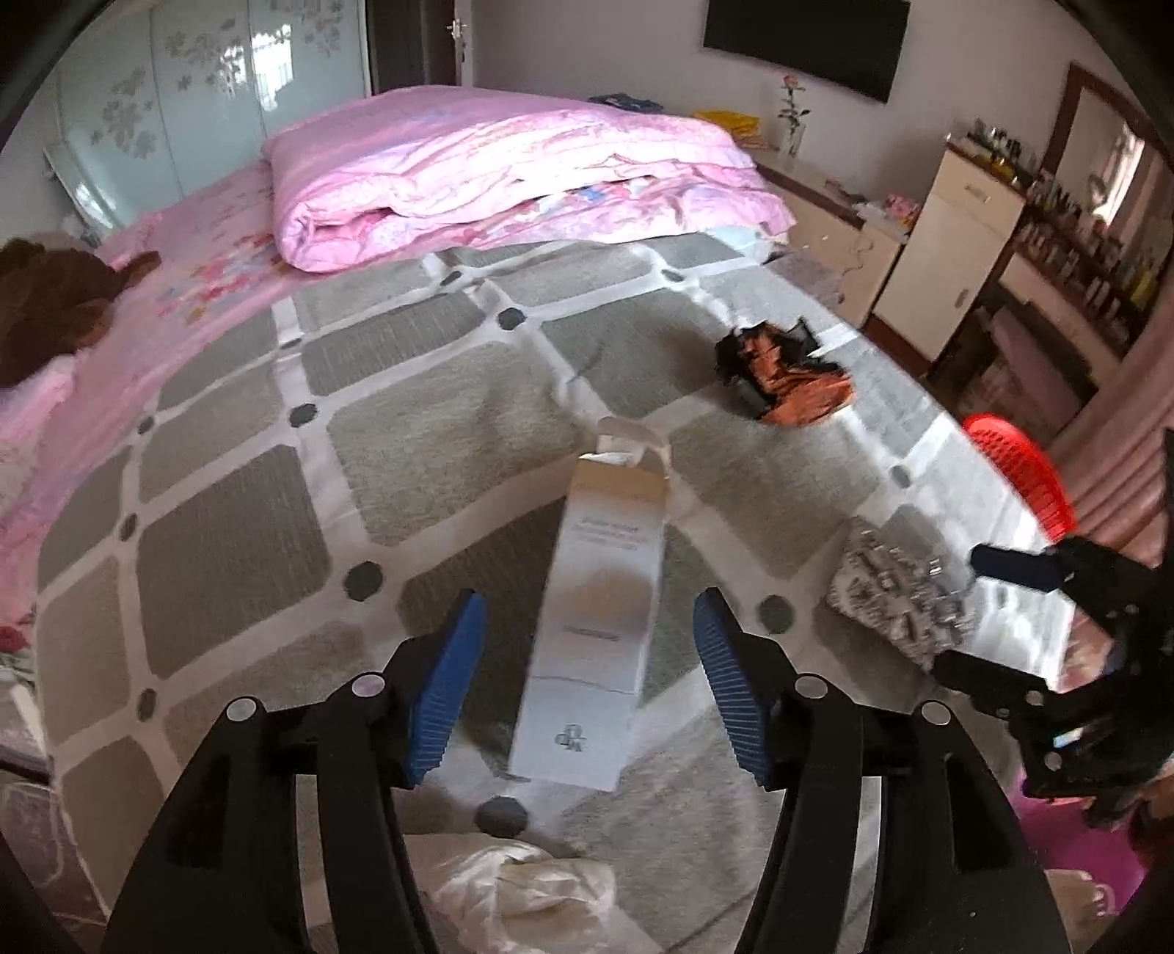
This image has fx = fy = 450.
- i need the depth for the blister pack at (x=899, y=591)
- 17.2 centimetres
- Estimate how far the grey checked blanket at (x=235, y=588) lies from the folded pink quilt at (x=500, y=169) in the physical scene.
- 70.3 centimetres
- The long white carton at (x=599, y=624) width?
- 3.3 centimetres
